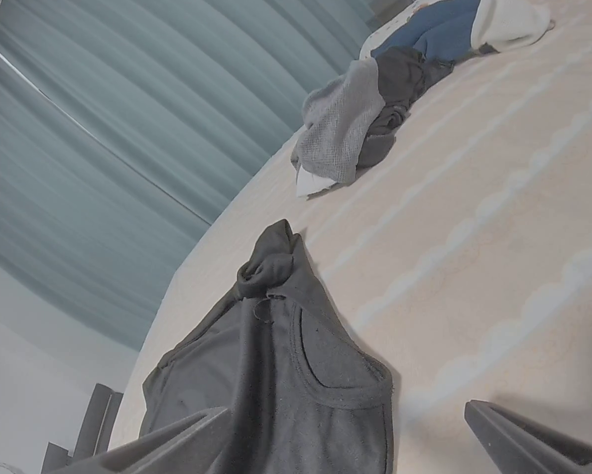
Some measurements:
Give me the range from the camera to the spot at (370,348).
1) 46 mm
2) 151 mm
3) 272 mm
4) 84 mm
2) 151 mm
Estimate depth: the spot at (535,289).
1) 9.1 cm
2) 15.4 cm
1) 9.1 cm
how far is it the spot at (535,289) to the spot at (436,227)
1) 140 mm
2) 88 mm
2) 88 mm
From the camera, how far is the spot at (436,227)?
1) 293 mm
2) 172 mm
2) 172 mm
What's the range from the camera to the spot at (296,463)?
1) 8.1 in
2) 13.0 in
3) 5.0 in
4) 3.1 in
3) 5.0 in
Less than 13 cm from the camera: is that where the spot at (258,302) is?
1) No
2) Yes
1) No
